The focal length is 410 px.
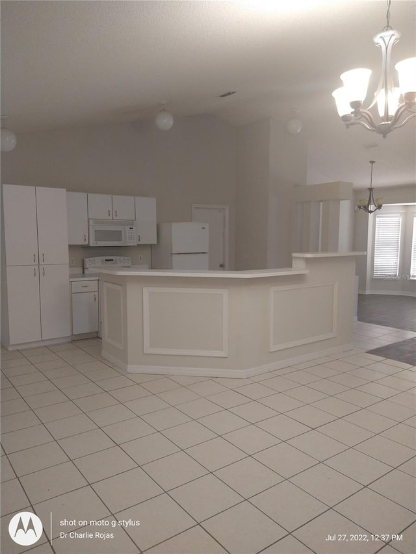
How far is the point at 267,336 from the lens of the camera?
4035 mm

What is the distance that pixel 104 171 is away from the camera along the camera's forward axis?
5.82m

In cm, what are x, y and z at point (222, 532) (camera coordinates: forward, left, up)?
(189, -7, -119)

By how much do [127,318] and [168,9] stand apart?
8.48ft

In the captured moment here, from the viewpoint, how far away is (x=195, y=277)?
12.5 feet

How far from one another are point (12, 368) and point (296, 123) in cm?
439

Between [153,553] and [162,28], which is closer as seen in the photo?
[153,553]

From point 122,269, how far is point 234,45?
2.26m

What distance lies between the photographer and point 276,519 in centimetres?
198

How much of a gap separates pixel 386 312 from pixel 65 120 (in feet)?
20.0

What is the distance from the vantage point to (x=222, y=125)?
692cm

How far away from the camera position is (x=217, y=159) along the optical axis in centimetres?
694

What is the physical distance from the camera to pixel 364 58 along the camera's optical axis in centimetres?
413

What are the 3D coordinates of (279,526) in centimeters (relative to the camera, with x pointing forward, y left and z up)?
(193, -34, -119)

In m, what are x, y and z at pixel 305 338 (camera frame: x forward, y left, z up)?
(4.40, -1.05, -0.66)

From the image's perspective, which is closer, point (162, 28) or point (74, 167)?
point (162, 28)

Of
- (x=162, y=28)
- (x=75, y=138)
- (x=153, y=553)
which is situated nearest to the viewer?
(x=153, y=553)

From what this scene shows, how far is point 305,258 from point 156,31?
2538 mm

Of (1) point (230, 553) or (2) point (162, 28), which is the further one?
(2) point (162, 28)

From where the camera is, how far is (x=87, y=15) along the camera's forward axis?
2.48 metres

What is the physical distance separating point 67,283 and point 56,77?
2560 mm

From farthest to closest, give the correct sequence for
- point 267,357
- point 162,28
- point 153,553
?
point 267,357 > point 162,28 > point 153,553

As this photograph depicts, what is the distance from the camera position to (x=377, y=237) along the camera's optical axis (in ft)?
31.3
